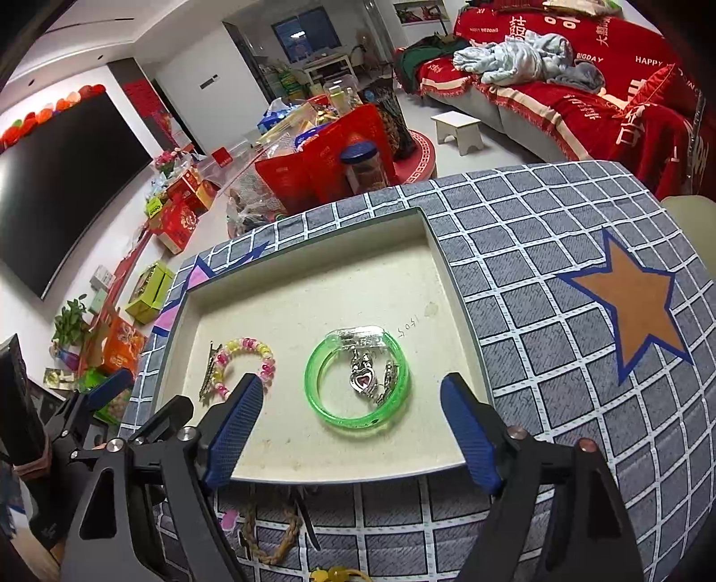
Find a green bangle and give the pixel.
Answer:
[313, 384]

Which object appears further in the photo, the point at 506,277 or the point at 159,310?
the point at 159,310

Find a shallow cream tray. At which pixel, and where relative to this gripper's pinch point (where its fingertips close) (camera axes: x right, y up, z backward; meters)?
(313, 286), offset (-0.037, 0.055, -0.136)

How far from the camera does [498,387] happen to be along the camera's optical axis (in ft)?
0.516

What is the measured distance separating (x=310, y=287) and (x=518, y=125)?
125.7 centimetres

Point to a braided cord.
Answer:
(268, 532)

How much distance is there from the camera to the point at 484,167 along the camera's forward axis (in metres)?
1.168

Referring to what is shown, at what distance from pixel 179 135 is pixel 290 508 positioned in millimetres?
3905

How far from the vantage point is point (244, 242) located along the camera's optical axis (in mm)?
371

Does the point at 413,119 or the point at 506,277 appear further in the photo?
the point at 413,119

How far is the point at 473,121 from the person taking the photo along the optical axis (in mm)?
1148

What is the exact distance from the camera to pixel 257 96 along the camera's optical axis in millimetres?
3237

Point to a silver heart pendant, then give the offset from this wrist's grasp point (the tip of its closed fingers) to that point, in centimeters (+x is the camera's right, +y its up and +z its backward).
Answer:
[362,378], offset (0.7, -1.4, -5.8)

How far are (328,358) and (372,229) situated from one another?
0.409 feet

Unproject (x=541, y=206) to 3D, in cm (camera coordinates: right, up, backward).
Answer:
(20.3, 10.6, -22.7)

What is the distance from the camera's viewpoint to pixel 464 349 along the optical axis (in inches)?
7.06

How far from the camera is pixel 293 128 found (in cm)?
79.1

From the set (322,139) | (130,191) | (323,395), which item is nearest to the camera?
(323,395)

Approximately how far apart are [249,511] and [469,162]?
1577mm

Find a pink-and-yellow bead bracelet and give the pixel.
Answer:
[251,347]

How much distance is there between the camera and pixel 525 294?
7.30 inches

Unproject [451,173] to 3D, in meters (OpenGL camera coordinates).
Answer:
(0.517, 0.677, -1.223)

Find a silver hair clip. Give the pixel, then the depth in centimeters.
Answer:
[207, 381], 22.9 centimeters
